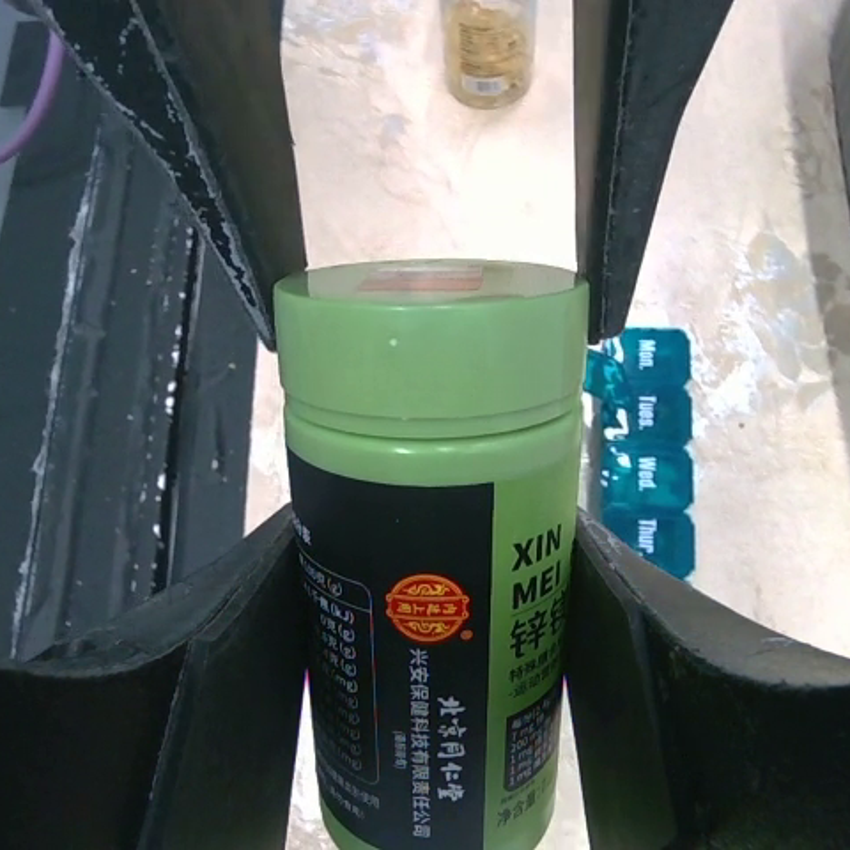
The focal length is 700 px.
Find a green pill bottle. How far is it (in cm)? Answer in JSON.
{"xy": [432, 376], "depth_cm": 9.0}
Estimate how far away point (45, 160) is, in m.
0.399
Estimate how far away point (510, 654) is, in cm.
10.9
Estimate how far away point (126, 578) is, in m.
0.326
